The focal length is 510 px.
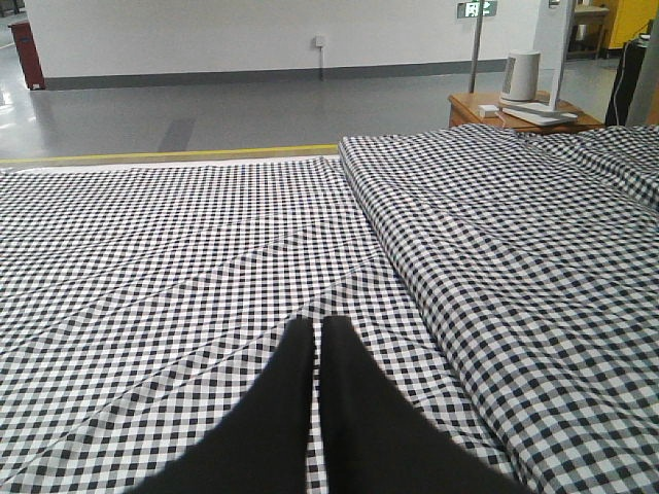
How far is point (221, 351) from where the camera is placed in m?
0.777

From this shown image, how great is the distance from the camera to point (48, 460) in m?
0.608

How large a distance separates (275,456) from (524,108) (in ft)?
6.521

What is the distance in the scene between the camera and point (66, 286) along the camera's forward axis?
951 mm

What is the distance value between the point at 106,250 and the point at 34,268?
13.4 cm

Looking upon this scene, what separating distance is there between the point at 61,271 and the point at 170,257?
0.678ft

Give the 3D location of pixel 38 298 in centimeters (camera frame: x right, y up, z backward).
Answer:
(-50.3, -13.2, -92.0)

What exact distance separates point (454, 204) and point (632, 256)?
0.334 metres

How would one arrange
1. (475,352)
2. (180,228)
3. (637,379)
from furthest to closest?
(180,228) > (475,352) > (637,379)

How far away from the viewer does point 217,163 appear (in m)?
1.506

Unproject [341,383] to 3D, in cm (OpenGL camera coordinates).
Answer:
(0.4, -2.7, -8.7)

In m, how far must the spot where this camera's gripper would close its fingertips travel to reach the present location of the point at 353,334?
0.016

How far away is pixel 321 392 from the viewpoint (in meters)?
0.102

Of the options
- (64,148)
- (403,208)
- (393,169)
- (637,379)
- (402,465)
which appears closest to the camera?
(402,465)

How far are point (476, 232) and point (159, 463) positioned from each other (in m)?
0.623

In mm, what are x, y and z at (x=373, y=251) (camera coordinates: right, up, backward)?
(108, -53, -1023)

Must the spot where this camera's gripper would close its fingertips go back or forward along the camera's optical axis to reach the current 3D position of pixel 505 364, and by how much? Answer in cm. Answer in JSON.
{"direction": "forward", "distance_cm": 51.1}

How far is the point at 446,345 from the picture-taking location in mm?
730

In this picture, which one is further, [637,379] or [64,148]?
[64,148]

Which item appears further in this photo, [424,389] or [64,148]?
[64,148]

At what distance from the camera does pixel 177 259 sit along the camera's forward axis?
3.356 feet

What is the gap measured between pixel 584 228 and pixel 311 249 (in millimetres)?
503

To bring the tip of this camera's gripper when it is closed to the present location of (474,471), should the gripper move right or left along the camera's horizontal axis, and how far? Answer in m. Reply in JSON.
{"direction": "right", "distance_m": 0.019}

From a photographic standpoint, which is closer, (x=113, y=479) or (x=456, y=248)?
(x=113, y=479)

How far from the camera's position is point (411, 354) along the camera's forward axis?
2.504 feet

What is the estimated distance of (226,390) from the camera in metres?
0.710

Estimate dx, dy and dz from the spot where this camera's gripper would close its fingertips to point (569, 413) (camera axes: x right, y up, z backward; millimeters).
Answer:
(270, -173, -436)
